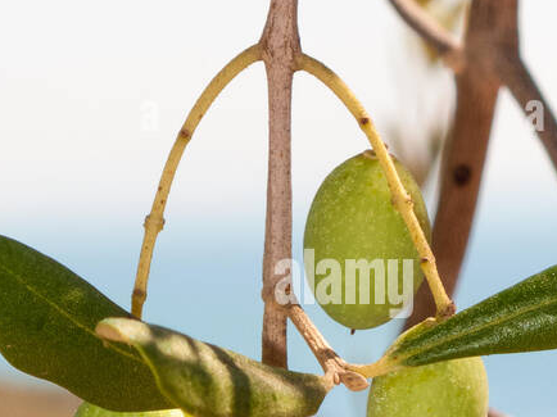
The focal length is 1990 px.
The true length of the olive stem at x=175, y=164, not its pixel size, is 2.5 cm.
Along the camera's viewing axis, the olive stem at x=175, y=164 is 17.1 cm out.
